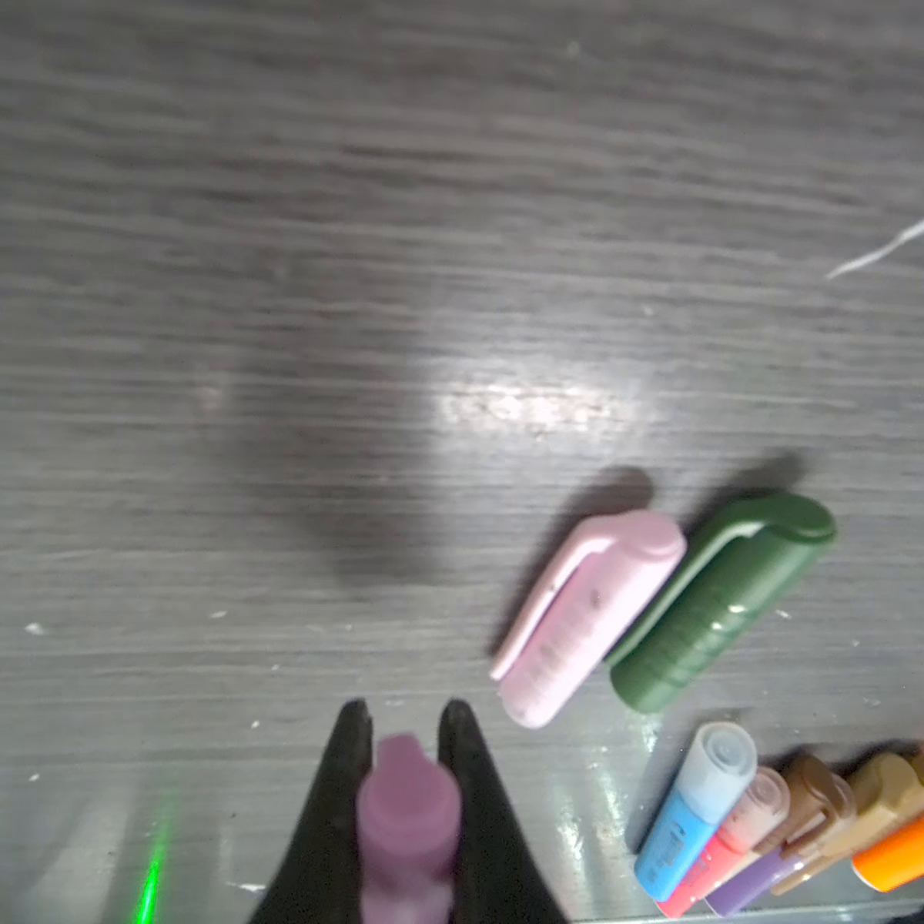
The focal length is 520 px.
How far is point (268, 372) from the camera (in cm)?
7.4
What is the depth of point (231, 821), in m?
0.175
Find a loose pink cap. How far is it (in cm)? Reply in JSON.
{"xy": [587, 617], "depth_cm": 9.8}
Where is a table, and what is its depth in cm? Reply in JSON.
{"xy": [44, 320], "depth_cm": 6.7}
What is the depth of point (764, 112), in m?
0.058
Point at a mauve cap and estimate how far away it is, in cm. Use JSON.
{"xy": [407, 807], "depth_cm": 6.4}
